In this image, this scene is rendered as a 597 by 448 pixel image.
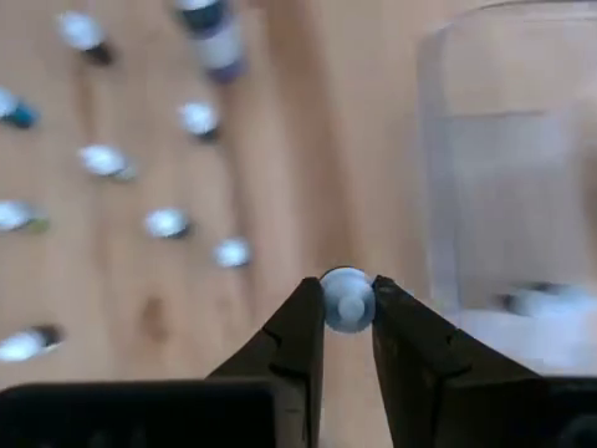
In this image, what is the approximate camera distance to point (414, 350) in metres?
0.068

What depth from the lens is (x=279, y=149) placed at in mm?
298

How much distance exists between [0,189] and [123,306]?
0.124 meters

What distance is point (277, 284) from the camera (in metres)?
0.288

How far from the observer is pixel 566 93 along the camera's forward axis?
30.2 cm

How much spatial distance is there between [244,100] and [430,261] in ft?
0.595

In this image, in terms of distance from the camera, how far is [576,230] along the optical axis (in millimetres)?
291

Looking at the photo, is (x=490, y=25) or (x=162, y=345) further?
(x=490, y=25)

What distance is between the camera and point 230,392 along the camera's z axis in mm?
36

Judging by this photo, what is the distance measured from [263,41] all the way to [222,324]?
0.211 m

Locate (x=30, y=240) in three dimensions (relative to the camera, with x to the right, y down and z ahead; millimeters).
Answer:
(-191, 12, 291)

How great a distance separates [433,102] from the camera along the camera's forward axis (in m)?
0.301

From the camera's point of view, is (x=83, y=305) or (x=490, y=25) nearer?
(x=83, y=305)

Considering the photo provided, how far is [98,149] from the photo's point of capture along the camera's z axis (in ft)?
0.837

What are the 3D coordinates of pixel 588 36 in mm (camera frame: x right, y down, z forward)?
(228, -147, 307)

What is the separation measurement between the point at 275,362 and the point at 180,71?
0.950ft

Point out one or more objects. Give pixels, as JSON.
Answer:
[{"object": "clear tray", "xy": [530, 162]}]

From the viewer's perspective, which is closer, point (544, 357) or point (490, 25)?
point (544, 357)
